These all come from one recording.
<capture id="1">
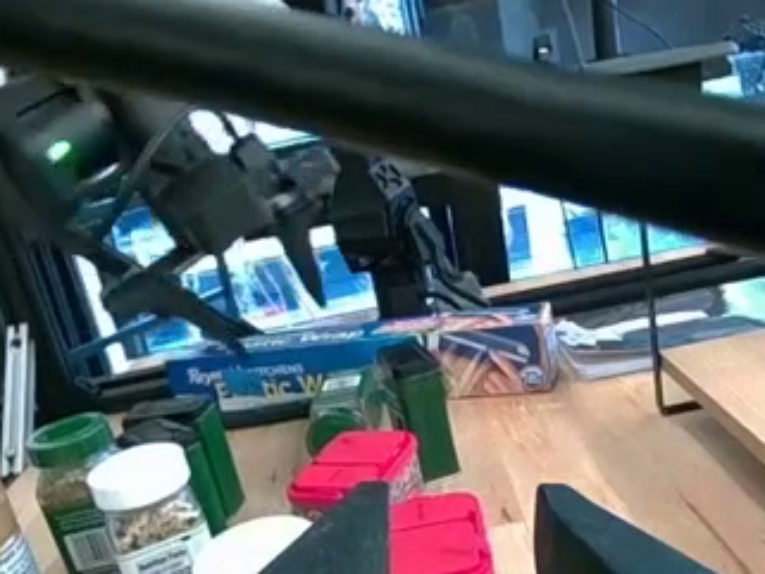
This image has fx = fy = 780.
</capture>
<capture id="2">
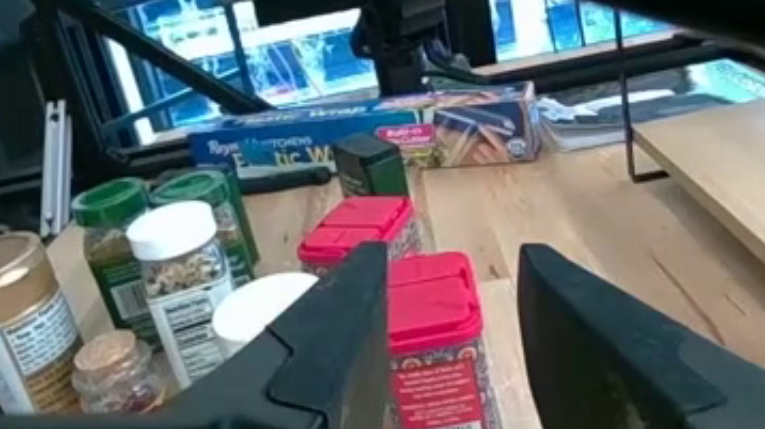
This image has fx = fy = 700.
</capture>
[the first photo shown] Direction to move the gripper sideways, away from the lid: right.
